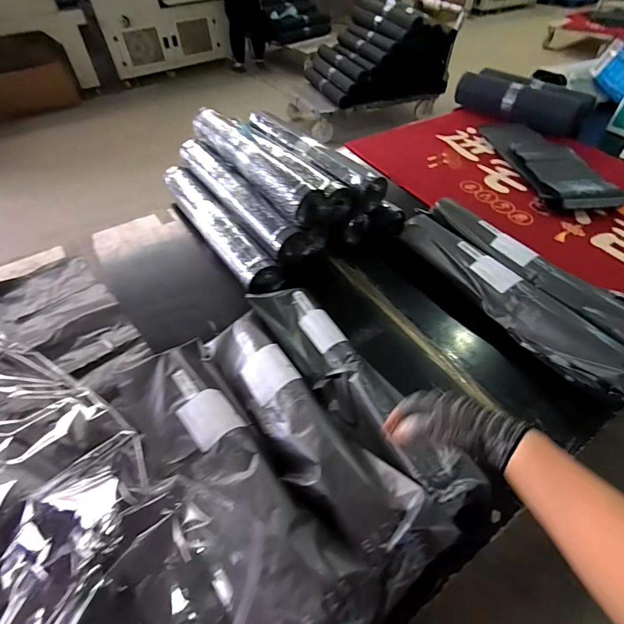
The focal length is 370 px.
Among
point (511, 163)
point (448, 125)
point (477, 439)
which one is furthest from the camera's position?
point (448, 125)

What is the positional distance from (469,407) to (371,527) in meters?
0.240

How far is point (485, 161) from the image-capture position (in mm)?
1268

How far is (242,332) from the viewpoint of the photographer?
0.764 metres

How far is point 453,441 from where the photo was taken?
423mm

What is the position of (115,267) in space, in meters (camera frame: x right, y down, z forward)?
(-0.522, -0.118, 0.969)

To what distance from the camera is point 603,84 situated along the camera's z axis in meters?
1.429

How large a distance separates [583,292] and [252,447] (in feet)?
2.570

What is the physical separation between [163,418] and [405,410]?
428 mm

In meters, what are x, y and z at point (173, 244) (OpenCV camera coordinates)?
(-0.389, -0.191, 1.026)

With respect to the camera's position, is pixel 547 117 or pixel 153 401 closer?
pixel 153 401

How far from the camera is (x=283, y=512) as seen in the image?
0.526 m

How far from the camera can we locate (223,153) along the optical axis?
3.382ft

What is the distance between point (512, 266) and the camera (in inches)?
34.14

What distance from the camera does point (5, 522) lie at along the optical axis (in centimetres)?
49.9

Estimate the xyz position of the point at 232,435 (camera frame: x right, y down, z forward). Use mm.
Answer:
(-134, 207, 614)

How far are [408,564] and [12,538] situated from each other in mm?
536

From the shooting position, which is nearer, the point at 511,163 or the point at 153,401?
the point at 153,401

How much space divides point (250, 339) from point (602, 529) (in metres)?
0.588

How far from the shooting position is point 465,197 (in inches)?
45.54

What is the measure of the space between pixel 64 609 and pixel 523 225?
1278 mm

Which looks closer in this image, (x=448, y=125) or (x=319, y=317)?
(x=319, y=317)

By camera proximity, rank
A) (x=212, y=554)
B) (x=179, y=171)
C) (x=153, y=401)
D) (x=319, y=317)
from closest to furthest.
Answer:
(x=212, y=554), (x=153, y=401), (x=319, y=317), (x=179, y=171)
